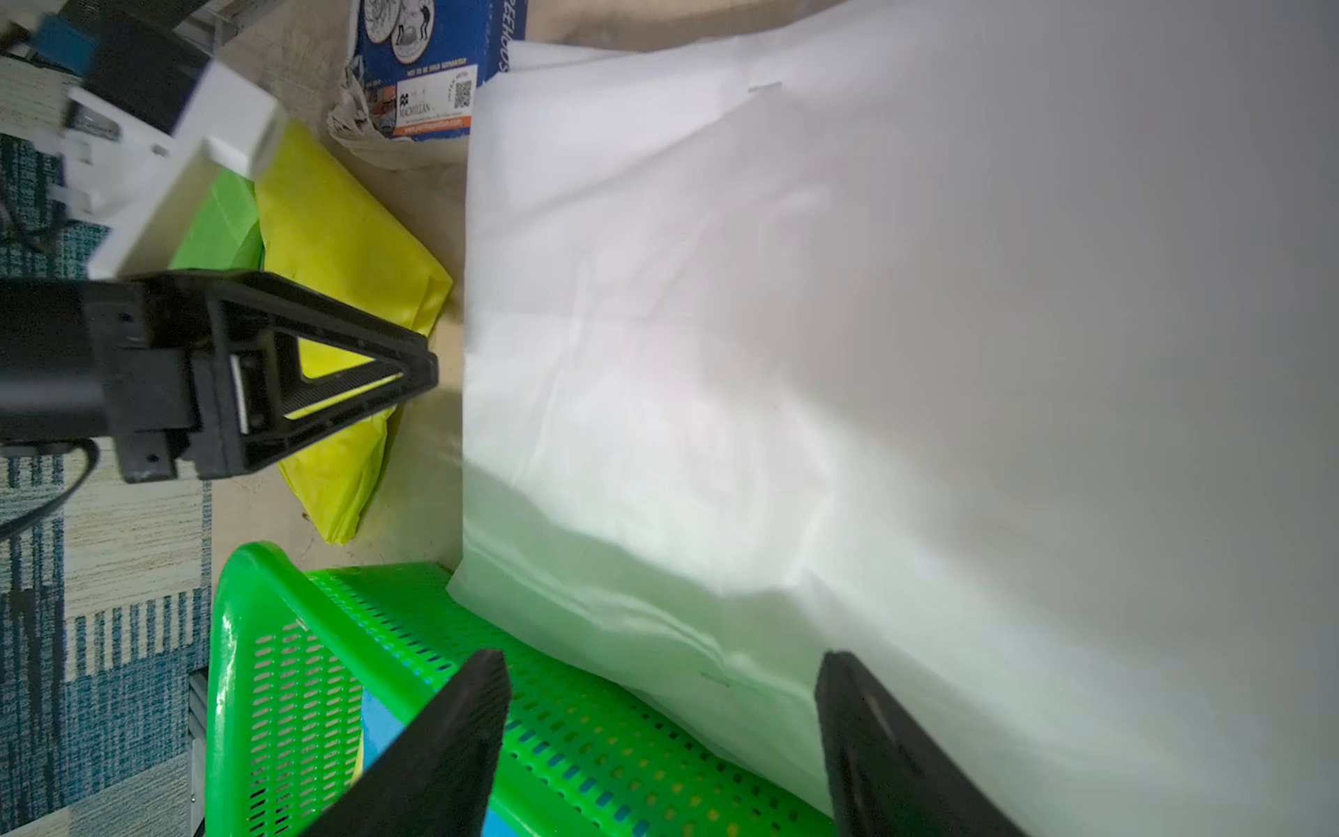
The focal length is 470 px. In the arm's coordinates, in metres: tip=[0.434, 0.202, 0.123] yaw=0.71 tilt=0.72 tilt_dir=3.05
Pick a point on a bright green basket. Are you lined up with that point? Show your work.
Bright green basket: at (602, 768)
Where the gripper would land if lowered vertically: (804, 561)
Gap right in the picture: about -0.059 m
Gap up in the picture: about -0.067 m
Picture right, in the arm's axes = (cos(yaw), sin(yaw)) = (cos(0.71), sin(0.71)) = (0.758, 0.652)
Picture up, in the arm's axes = (-sin(yaw), cos(yaw)) = (-0.652, 0.758)
Move = gap right * picture right + gap up * picture up = -0.059 * (0.758, 0.652) + (-0.067) * (-0.652, 0.758) = (-0.001, -0.089) m
Goal = tip + move = (0.434, 0.202) + (-0.001, -0.089) = (0.433, 0.113) m
Length of the move = sqrt((-0.001)^2 + (-0.089)^2) = 0.089 m
Lined up (within 0.02 m)? 0.089 >= 0.02, so no
